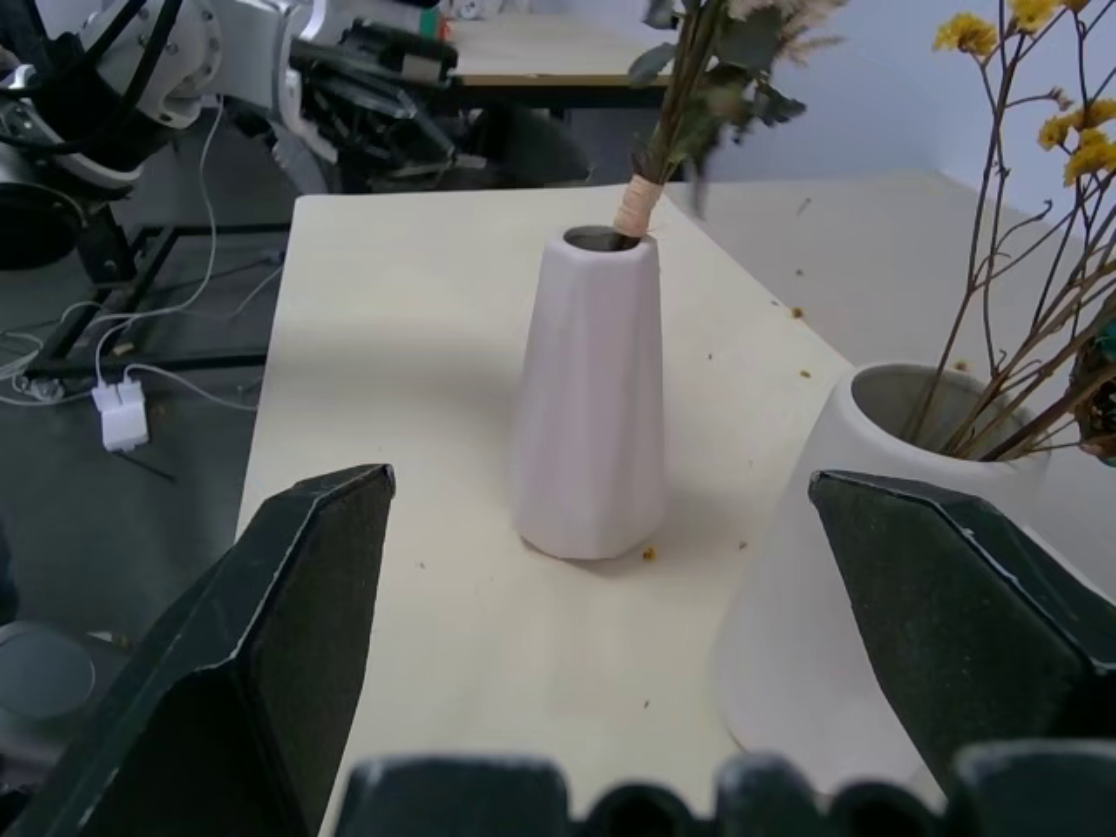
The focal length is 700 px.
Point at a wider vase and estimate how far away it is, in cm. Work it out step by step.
Location: (590, 452)
Edges: (589, 227), (589, 558)
Size in pixels = 558 - 227 = 331 px
Physical size: about 14.1 cm
Depth = focal length * physical size / size in pixels = 700 * 14.1 / 331 = 29.8 cm
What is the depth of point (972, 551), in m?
0.070
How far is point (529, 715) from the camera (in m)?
0.255
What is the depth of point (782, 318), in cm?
53.5
